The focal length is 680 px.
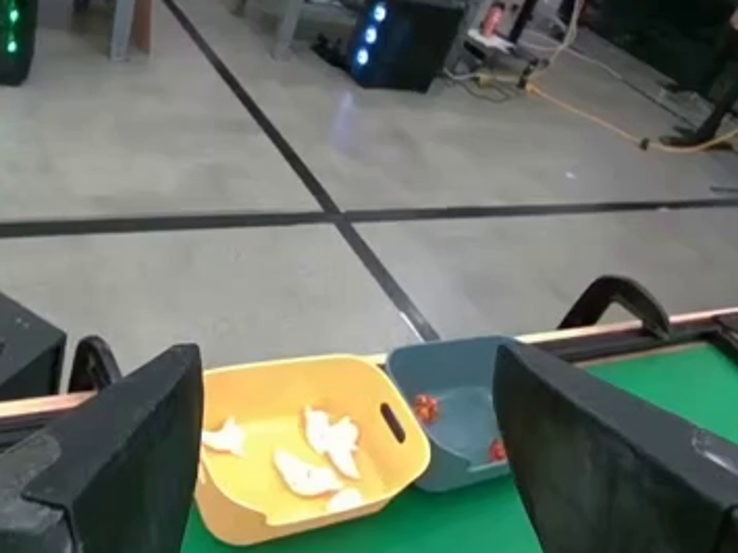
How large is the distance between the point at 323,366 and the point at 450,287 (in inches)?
66.56

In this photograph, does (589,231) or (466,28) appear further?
(466,28)

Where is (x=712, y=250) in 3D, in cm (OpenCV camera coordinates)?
(146.9, -11.7, 310.7)

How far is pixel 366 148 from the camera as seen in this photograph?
2724 millimetres

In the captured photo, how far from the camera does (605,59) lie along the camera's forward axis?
17.124 feet

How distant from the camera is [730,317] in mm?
881

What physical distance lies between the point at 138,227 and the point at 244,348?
510mm

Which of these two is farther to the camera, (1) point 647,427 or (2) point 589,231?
(2) point 589,231

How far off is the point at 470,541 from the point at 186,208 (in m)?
1.68

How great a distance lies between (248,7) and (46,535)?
380.5 centimetres

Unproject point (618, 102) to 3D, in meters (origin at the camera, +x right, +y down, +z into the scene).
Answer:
(1.551, -1.101, 4.430)

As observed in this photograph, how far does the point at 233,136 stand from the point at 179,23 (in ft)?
3.36

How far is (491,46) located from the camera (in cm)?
380.3

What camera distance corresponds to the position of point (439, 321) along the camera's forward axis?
6.559 feet

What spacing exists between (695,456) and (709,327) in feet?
2.80

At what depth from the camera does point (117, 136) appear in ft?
7.12

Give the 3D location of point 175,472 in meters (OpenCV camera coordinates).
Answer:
(-0.025, 0.025, 0.085)

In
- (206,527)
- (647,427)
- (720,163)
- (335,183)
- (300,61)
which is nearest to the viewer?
(647,427)

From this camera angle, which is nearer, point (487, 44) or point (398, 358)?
point (398, 358)

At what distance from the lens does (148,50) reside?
2714 mm

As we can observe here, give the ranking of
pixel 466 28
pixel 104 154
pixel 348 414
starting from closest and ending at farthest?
1. pixel 348 414
2. pixel 104 154
3. pixel 466 28

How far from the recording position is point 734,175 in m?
4.04

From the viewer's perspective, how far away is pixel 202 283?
1.76 meters
